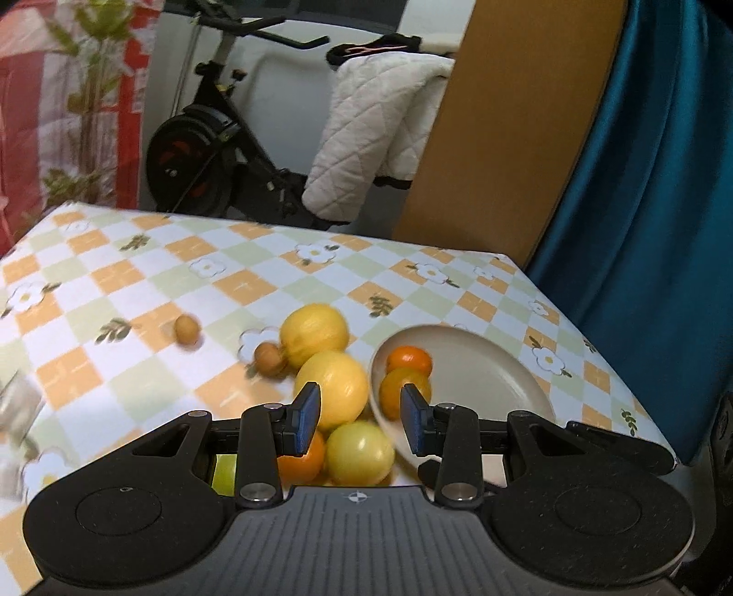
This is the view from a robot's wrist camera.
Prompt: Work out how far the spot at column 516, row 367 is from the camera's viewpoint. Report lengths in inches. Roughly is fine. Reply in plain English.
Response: The spot at column 516, row 367 has a depth from the camera of 14 inches.

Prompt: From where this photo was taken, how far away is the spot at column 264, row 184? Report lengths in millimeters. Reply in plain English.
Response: Looking through the camera, the spot at column 264, row 184 is about 916 millimeters away.

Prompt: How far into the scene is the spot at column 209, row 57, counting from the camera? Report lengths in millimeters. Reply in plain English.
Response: The spot at column 209, row 57 appears at a camera distance of 1104 millimeters.

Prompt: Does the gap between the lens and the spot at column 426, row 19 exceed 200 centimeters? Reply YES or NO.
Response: NO.

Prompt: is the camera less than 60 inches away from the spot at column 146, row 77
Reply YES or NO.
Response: YES.

